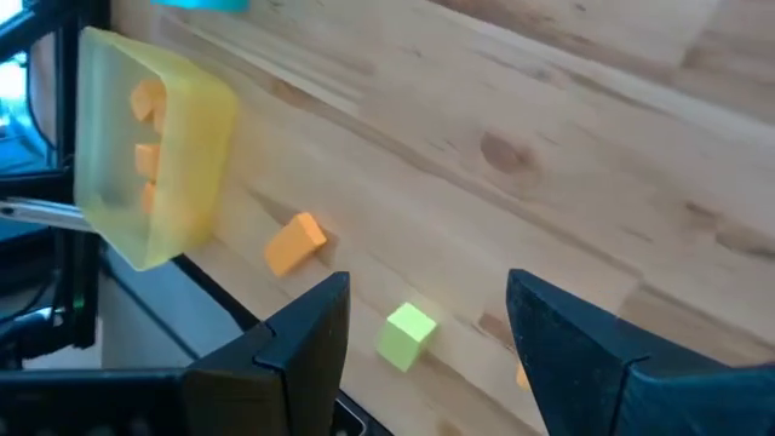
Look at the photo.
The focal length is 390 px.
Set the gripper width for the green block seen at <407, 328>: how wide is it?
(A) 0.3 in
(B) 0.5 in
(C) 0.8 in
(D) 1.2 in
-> D
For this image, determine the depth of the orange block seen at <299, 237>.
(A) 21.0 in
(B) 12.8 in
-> B
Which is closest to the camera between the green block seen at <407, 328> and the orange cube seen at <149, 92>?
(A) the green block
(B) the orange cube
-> A
